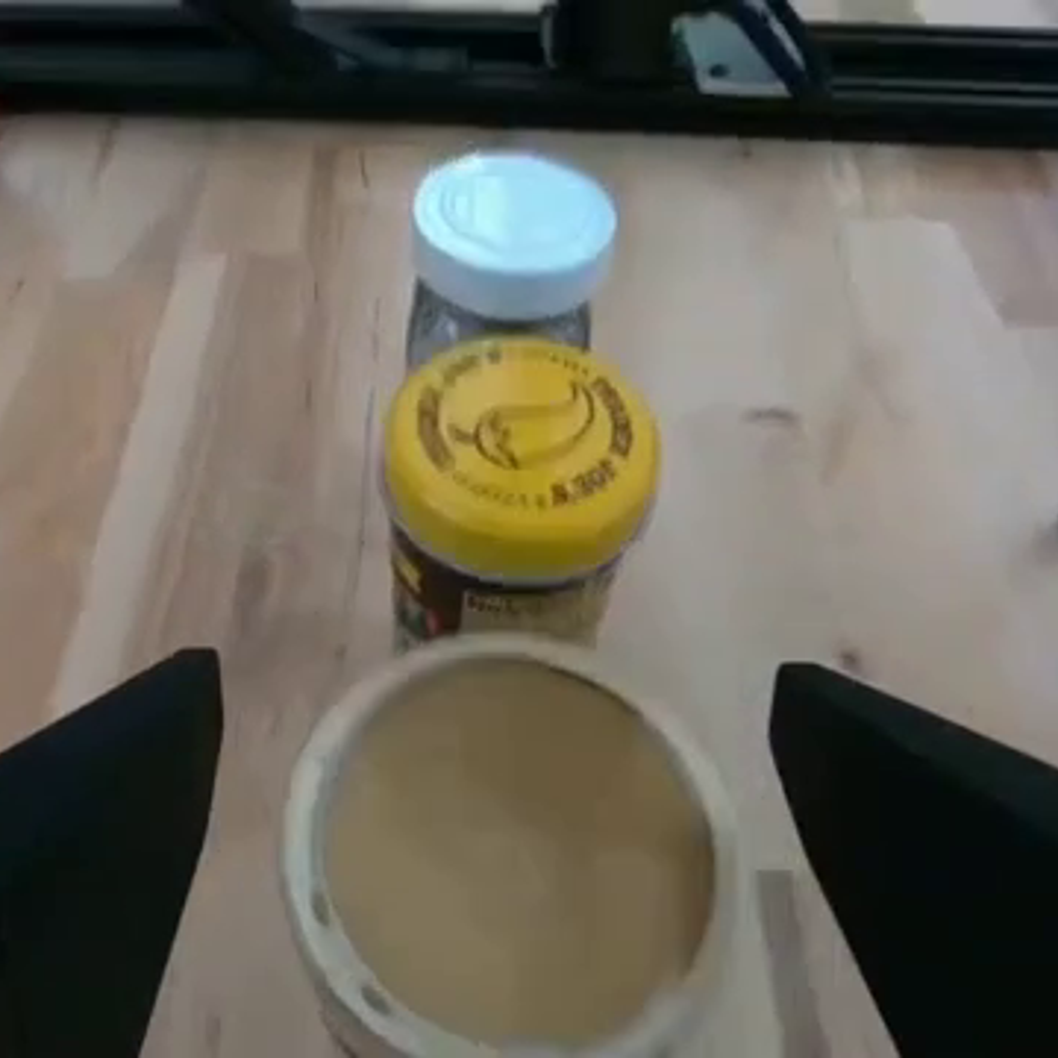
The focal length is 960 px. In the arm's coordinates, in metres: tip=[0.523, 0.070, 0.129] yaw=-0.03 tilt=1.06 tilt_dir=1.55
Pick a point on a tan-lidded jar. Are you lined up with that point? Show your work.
Tan-lidded jar: at (504, 818)
Going straight down, the gripper lands at: (489, 817)
Offset right in the picture ≈ 0.002 m
Offset up in the picture ≈ 0.001 m
Picture right, in the arm's axes = (cos(yaw), sin(yaw)) = (cos(-0.03), sin(-0.03)) = (1.000, -0.030)
Picture up, in the arm's axes = (-sin(yaw), cos(yaw)) = (0.030, 1.000)
Move = offset right * picture right + offset up * picture up = 0.002 * (1.000, -0.030) + 0.001 * (0.030, 1.000) = (0.002, 0.001) m
Target = tip + move = (0.523, 0.070) + (0.002, 0.001) = (0.525, 0.071) m
Length of the move = sqrt(0.002^2 + 0.001^2) = 0.002 m
Lined up (within 0.02 m)? 0.002 < 0.02, so yes
